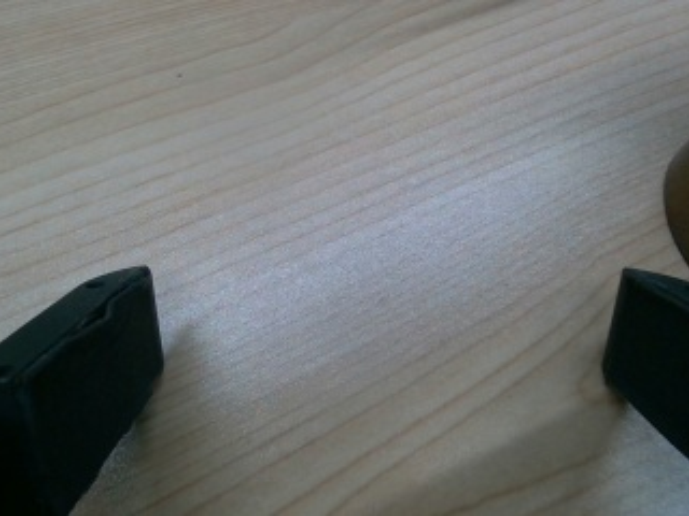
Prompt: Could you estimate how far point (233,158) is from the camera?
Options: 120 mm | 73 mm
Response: 120 mm

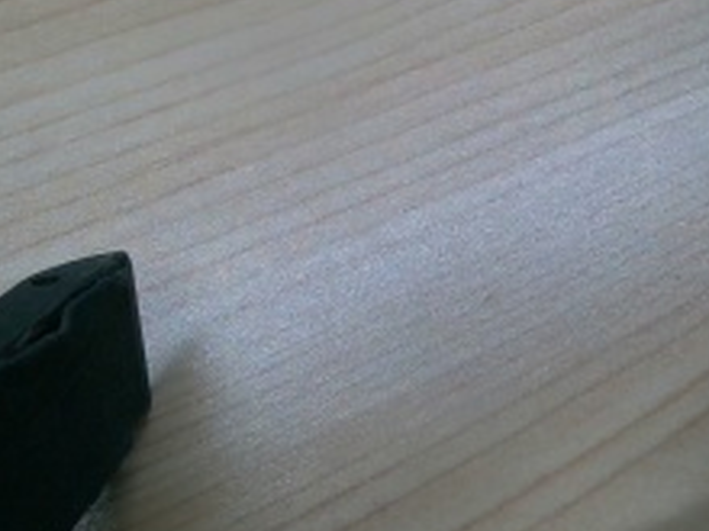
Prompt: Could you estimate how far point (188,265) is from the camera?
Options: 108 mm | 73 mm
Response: 108 mm

